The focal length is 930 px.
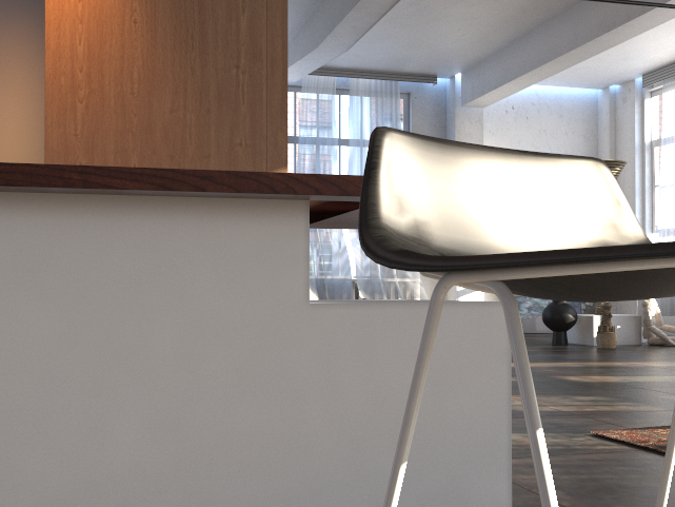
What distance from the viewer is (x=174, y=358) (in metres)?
2.20

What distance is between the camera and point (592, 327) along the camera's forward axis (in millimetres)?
11303

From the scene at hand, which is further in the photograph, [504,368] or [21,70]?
[21,70]

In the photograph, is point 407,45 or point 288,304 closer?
point 288,304

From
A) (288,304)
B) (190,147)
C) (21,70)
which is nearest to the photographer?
(288,304)

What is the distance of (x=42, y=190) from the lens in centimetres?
208

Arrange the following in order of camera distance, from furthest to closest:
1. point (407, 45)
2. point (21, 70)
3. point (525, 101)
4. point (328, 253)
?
point (525, 101)
point (328, 253)
point (407, 45)
point (21, 70)

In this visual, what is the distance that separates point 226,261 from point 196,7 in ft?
7.99

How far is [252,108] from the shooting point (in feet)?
14.4

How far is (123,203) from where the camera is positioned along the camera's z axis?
2.18 m

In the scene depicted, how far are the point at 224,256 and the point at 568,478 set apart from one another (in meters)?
1.78

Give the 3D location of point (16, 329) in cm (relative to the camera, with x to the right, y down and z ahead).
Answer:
(-71, 17, 212)

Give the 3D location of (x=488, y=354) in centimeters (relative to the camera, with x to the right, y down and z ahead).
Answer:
(39, 26, 239)

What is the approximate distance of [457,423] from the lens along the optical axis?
2.36 m

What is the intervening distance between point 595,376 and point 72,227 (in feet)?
19.2

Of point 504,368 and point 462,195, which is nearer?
point 462,195

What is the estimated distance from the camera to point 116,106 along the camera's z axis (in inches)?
167

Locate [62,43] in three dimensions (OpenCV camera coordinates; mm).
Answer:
(-1206, -920, 4204)

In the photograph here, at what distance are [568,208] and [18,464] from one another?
63.2 inches

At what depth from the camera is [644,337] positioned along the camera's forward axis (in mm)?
11339

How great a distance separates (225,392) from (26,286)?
0.51m

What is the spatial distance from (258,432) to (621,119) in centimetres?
1360

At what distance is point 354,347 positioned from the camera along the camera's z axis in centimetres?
230
